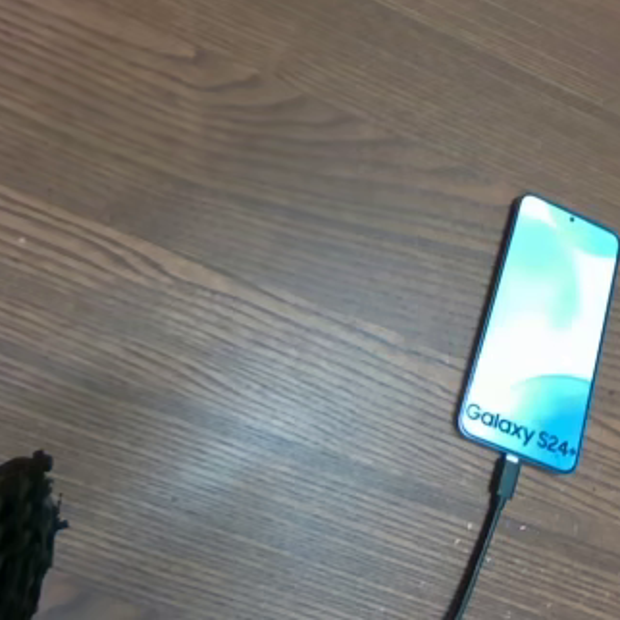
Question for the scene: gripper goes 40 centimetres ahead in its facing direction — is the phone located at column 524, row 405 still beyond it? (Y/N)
N

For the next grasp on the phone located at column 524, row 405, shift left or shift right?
right

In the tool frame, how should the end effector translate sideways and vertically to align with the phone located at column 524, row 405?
right: 9.4 centimetres, down: 14.9 centimetres

